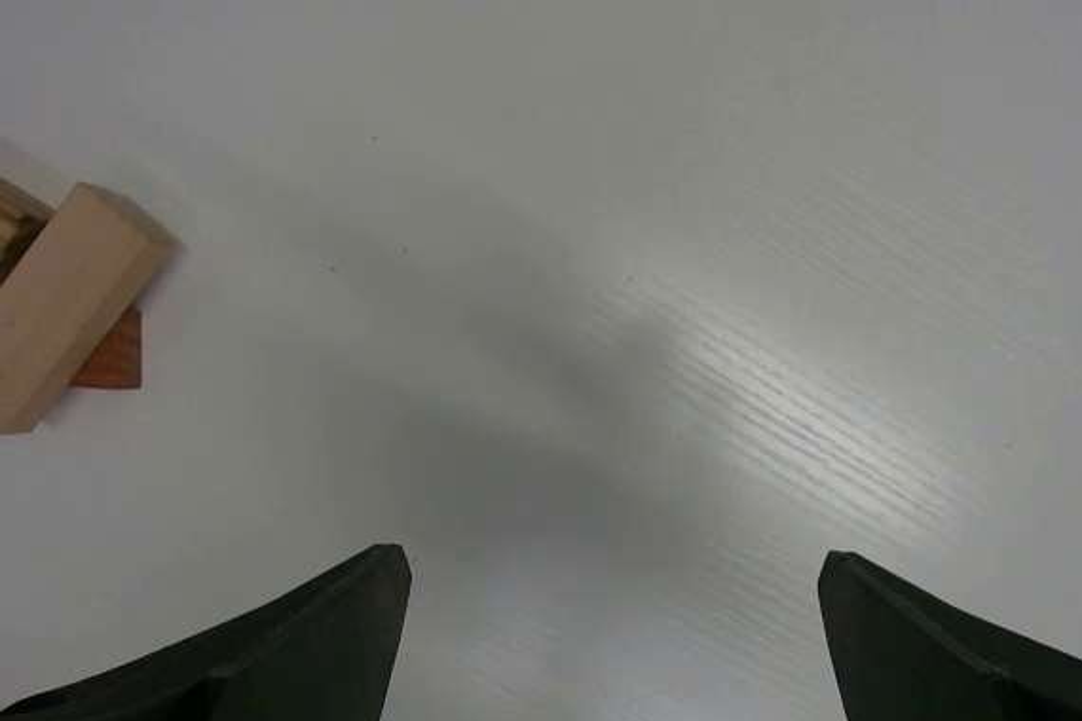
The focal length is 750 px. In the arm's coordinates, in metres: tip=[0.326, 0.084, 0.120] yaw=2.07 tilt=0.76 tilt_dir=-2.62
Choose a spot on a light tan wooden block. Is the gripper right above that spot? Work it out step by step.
Light tan wooden block: at (99, 251)
Where the gripper would land: (621, 488)
Error right in the picture ~ -0.175 m
Error up in the picture ~ 0.085 m
Picture right, in the arm's axes = (cos(yaw), sin(yaw)) = (cos(2.07), sin(2.07)) = (-0.479, 0.878)
Picture up, in the arm's axes = (-sin(yaw), cos(yaw)) = (-0.878, -0.479)
Move = error right * picture right + error up * picture up = -0.175 * (-0.479, 0.878) + 0.085 * (-0.878, -0.479) = (0.009, -0.194) m
New position = tip + move = (0.326, 0.084) + (0.009, -0.194) = (0.335, -0.110) m
Distance to move = sqrt(0.009**2 + (-0.194)**2) = 0.194 m
Lined up (within 0.02 m)? 0.194 >= 0.02, so no
